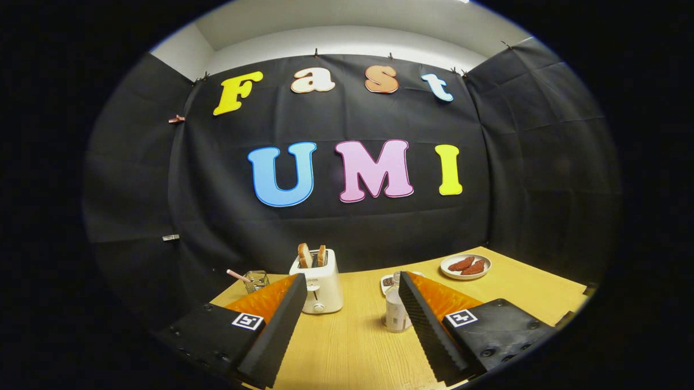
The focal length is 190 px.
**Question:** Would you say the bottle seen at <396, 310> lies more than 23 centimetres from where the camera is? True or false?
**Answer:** true

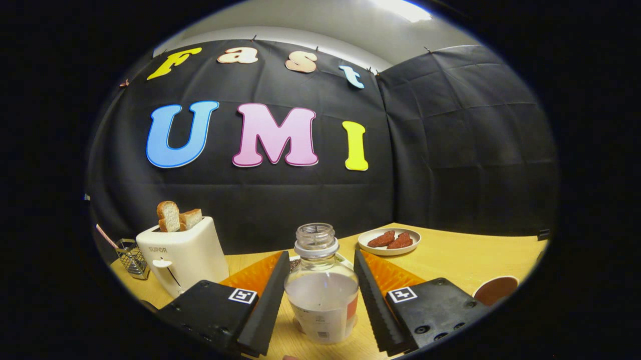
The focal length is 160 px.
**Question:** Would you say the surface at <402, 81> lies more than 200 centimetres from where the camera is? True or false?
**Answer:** false

